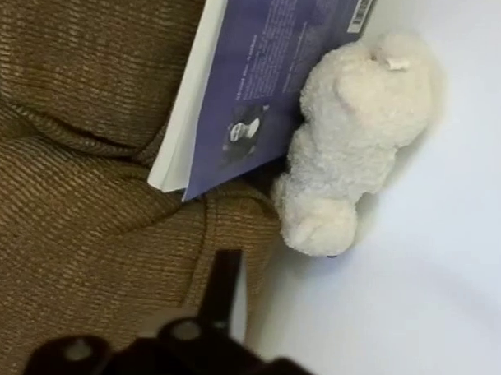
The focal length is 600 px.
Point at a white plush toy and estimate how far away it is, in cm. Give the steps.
Position in the image: (369, 84)
Edges: (282, 235), (409, 35)
Size in pixels = √((409 - 282)² + (235 - 35)²) = 237 px
Actual size ≈ 17.4 cm
Depth = focal length × actual size / size in pixels = 600 × 17.4 / 237 = 44.1 cm
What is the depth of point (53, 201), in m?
0.360
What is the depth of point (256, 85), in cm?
37.1
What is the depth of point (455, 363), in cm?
45.3
